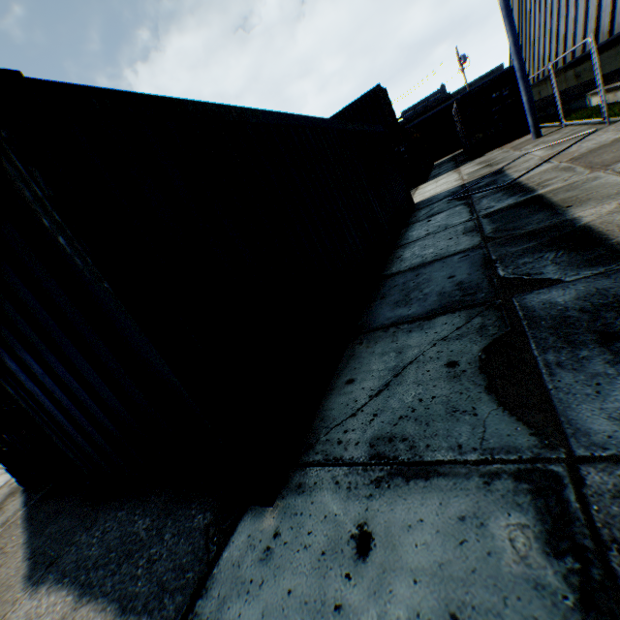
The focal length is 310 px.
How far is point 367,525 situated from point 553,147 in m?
11.5

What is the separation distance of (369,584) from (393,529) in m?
0.29

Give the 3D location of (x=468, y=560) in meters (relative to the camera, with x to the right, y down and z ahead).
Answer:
(0.73, 1.16, 1.44)

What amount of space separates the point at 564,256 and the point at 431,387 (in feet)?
7.69

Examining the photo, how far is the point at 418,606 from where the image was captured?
54.2 inches

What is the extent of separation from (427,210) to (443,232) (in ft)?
11.3

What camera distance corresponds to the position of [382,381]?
117 inches

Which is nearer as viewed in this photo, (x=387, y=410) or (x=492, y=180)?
(x=387, y=410)

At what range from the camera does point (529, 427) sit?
187 cm

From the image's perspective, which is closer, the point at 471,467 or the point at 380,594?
the point at 380,594

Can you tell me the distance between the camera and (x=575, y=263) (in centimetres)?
318

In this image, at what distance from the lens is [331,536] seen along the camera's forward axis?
185cm

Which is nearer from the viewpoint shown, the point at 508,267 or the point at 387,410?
the point at 387,410

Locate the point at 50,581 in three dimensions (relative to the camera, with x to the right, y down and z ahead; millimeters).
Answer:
(-2220, 2328, 2656)

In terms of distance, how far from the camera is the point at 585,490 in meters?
1.46

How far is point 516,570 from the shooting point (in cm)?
133

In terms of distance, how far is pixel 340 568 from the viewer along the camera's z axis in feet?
5.47

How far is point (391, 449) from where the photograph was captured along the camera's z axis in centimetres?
220

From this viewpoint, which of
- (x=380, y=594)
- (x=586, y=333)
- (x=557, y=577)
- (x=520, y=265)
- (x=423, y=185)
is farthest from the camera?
(x=423, y=185)

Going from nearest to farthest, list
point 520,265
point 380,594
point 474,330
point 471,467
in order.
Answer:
point 380,594, point 471,467, point 474,330, point 520,265

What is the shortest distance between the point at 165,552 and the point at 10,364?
2167 millimetres

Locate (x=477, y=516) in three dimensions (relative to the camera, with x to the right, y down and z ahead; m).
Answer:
(0.85, 1.05, 1.58)

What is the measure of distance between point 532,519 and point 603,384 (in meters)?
1.01
